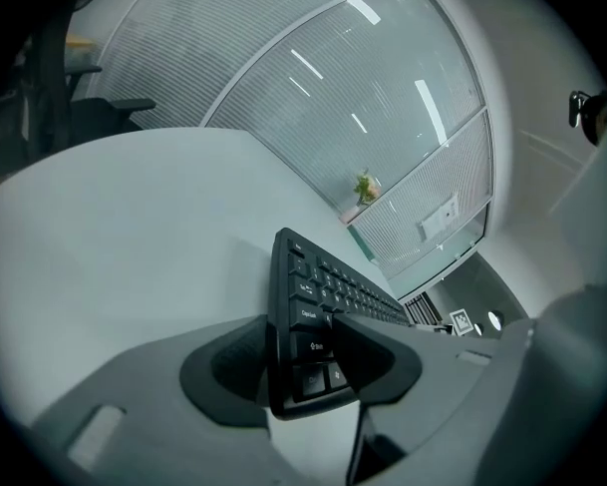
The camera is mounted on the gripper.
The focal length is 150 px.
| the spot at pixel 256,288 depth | 15.5 centimetres |
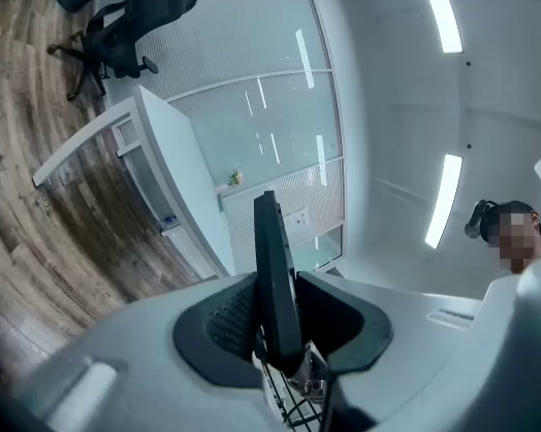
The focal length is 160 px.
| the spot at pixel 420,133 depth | 148.0 centimetres |
